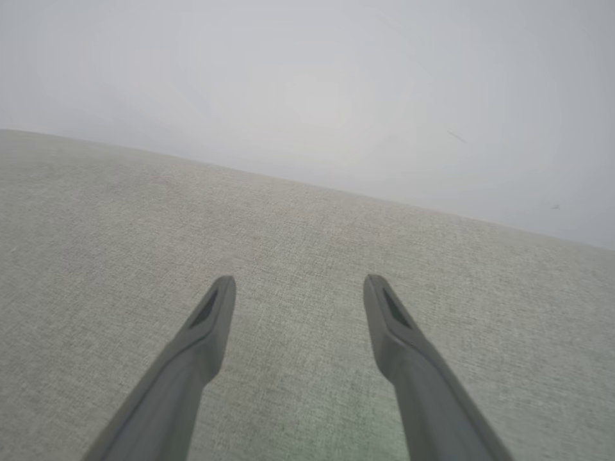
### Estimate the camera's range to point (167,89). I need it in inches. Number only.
18.4

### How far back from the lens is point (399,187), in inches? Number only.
18.6

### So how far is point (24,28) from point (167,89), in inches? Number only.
10.5

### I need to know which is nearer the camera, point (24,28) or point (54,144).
point (54,144)

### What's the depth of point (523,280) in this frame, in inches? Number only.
8.9

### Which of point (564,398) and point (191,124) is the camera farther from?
point (191,124)

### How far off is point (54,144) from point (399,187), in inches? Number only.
18.0

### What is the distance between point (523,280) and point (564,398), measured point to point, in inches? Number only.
3.4

